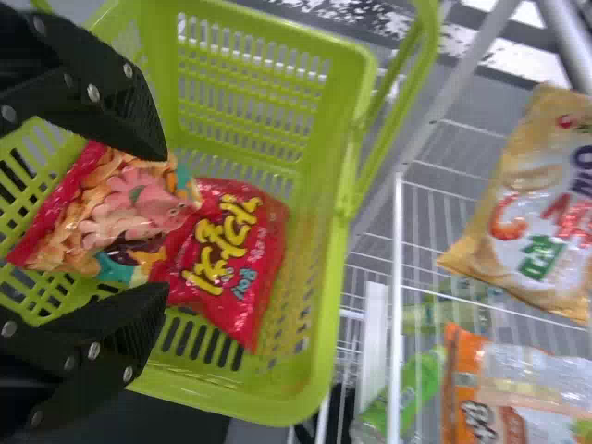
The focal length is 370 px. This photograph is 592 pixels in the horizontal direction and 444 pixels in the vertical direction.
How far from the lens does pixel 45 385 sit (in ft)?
0.332

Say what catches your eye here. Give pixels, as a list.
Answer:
- red bag [235,260]

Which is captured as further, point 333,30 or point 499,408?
point 333,30

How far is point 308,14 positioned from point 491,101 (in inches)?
42.02

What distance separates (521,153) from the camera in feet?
1.361

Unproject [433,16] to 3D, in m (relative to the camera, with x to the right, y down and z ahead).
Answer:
(0.061, -0.093, 0.165)

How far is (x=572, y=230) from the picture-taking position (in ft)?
1.287

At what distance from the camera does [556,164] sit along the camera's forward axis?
393 millimetres

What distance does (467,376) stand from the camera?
1.141 ft

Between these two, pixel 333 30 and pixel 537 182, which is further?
pixel 333 30

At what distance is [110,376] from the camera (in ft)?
0.405

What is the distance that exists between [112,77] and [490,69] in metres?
2.388

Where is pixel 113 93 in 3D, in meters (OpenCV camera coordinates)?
(-0.065, -0.044, 0.125)

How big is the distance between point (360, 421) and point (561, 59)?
8.519 ft

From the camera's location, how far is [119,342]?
128 millimetres

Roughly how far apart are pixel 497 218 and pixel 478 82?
186.5 centimetres

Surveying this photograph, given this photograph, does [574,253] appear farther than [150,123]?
Yes

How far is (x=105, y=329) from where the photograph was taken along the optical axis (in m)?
0.123
